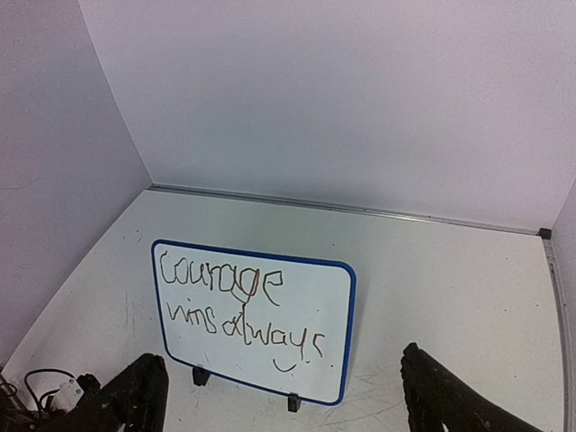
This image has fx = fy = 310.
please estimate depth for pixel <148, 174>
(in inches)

About 38.6 inches

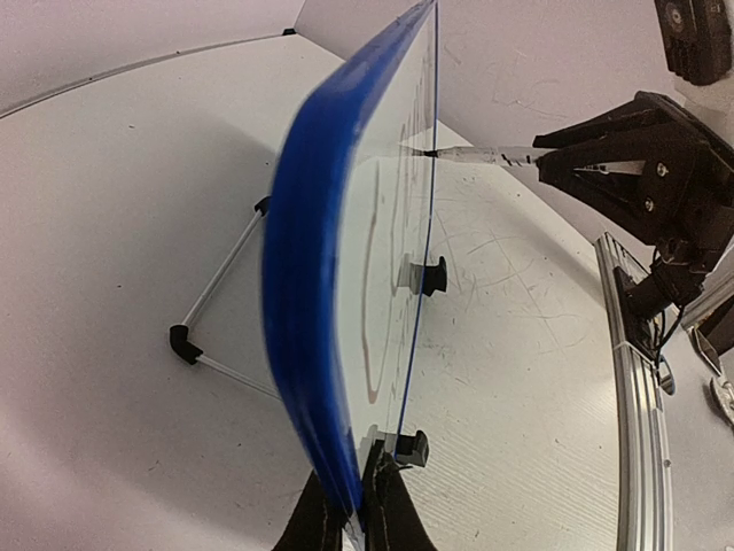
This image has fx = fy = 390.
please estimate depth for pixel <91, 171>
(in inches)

About 10.2 inches

